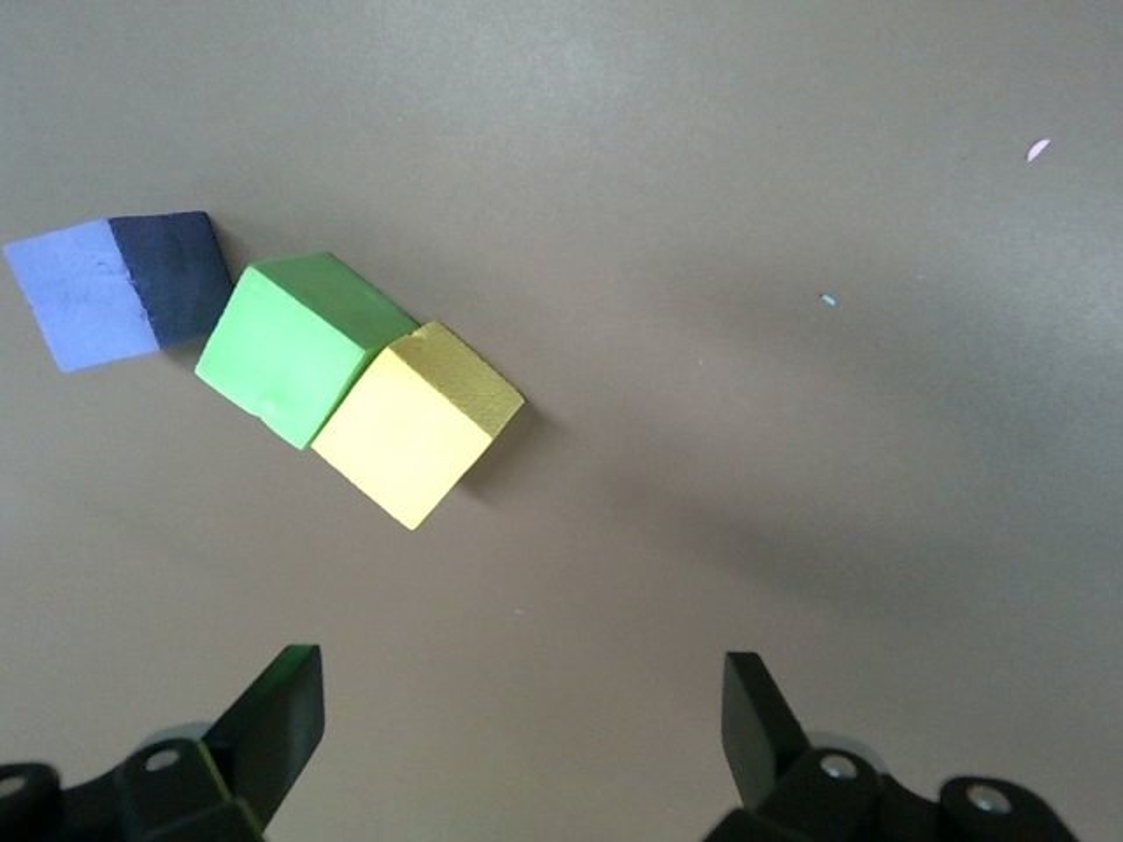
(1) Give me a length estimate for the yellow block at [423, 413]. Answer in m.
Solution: 0.082m.
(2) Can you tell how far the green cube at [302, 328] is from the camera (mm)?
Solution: About 283mm from the camera.
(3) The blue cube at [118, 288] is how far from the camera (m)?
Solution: That's 0.293m.
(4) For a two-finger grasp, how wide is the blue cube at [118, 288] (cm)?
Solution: I'd put it at 5.8cm.
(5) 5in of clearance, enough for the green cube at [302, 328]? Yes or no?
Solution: Yes.
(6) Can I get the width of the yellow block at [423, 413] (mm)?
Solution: roughly 58mm
